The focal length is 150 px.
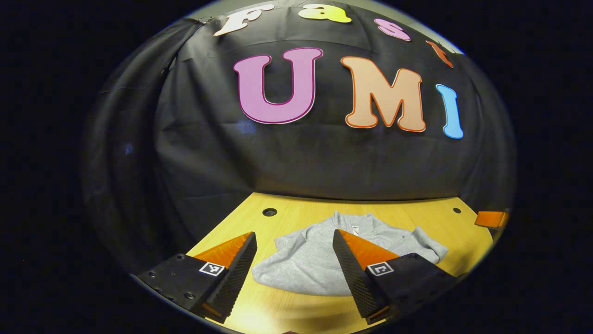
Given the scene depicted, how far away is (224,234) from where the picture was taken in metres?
0.38

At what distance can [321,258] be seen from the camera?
0.27 metres

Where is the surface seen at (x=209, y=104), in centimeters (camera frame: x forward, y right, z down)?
(39.6, -29.4, -24.7)

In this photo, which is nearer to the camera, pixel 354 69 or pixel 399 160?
pixel 354 69

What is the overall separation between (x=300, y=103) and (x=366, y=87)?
0.21 metres

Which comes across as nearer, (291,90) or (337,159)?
(291,90)

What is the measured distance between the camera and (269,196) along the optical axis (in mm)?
629

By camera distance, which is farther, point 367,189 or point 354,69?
point 367,189

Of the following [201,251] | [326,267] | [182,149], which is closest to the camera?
[326,267]

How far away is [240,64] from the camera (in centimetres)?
33.8

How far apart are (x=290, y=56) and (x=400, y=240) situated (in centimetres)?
67.5

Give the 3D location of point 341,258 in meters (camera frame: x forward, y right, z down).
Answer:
(0.103, 0.039, 0.089)

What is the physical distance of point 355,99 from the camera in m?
0.36

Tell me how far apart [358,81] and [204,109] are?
0.51m

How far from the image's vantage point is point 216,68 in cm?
33.9

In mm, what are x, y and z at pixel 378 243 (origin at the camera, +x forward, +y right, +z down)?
(305, 221, 226)

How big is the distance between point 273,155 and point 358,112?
12.11 inches

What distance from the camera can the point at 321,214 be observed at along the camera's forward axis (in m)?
0.51

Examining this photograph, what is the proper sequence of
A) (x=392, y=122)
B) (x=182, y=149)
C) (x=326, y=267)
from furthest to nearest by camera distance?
(x=182, y=149) > (x=392, y=122) > (x=326, y=267)

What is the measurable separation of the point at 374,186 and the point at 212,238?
0.57 m

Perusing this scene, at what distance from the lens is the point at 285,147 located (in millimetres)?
456

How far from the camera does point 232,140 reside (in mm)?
454

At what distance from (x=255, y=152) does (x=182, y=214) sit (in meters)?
0.49
